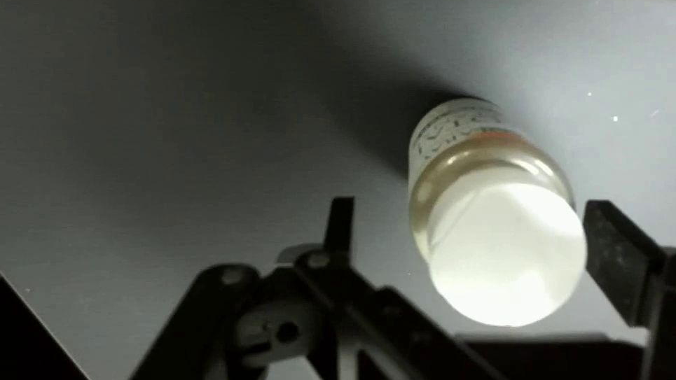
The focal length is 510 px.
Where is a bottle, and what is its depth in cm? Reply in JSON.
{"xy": [495, 224], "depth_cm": 12.7}
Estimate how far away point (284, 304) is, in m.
0.112
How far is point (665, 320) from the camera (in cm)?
9.2
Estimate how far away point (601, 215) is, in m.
0.147
